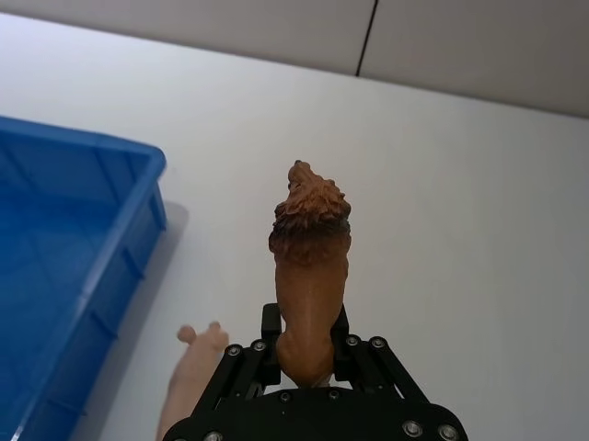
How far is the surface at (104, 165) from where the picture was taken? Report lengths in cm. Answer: 27.0
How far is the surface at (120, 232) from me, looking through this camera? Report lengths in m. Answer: 0.217
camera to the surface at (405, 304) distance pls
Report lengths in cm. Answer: 29.0
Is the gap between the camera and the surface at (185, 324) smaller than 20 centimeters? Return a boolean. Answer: false
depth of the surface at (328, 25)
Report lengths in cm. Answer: 42.5
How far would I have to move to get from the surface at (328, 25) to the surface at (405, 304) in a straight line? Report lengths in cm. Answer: 33.1
